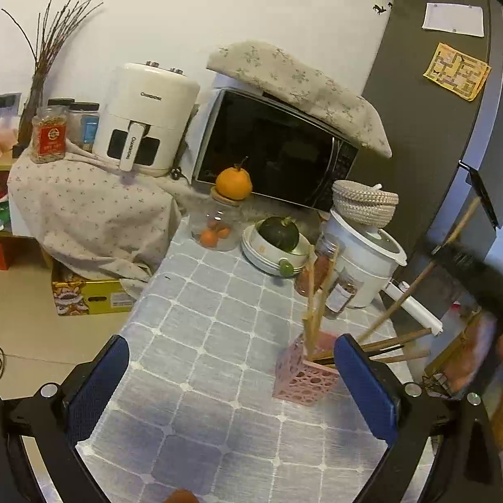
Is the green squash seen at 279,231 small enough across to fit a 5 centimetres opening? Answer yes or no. no
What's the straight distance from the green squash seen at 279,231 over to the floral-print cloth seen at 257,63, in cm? 39.9 centimetres
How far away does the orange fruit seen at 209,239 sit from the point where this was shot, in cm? 58.7 centimetres
